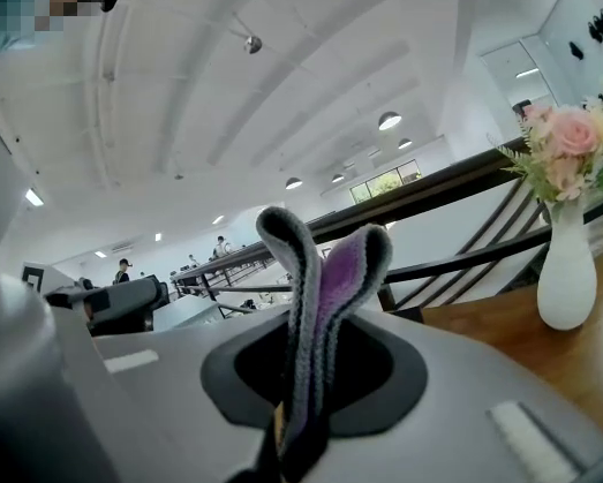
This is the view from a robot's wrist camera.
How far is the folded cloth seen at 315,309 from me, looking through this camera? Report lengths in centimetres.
8.4 cm
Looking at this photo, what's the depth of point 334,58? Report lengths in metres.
2.384 m
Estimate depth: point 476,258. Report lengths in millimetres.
339 mm
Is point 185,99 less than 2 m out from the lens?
nope
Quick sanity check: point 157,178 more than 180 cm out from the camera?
yep
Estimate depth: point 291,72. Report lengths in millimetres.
2617 mm
